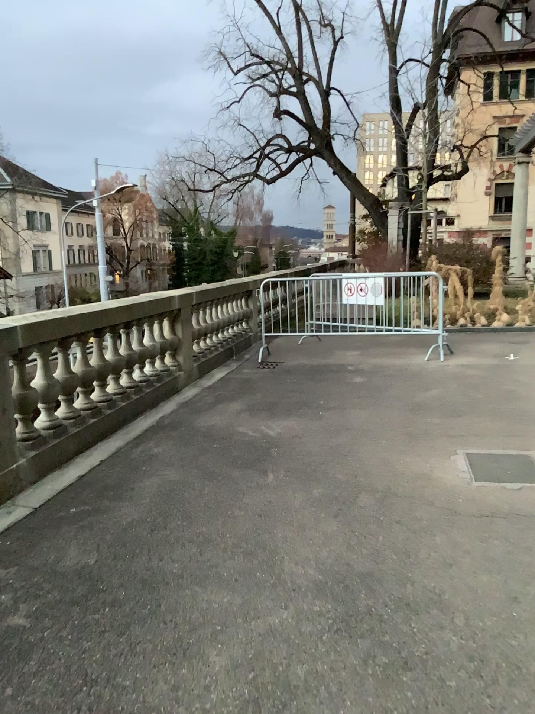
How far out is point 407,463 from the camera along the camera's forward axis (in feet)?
13.1

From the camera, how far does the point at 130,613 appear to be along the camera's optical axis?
2.45m

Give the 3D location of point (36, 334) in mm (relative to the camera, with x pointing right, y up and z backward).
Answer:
(-1549, 97, -3982)

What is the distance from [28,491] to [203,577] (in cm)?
164

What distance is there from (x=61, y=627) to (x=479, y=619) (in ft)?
5.43

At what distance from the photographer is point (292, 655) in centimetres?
216

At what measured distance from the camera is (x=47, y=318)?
13.8ft

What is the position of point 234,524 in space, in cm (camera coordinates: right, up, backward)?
(-18, -95, -322)

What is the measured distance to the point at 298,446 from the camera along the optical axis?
4477 millimetres

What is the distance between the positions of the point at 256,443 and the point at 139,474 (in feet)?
3.22

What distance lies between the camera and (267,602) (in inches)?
97.6

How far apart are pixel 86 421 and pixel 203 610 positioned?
2.61 m

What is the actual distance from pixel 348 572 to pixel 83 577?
4.00 feet

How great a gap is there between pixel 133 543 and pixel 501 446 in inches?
105

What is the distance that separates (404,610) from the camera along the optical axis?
238 centimetres

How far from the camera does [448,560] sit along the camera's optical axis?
8.98 feet

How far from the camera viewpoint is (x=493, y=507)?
10.7 ft

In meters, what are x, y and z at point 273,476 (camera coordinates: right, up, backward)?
(0.04, -0.84, -3.89)
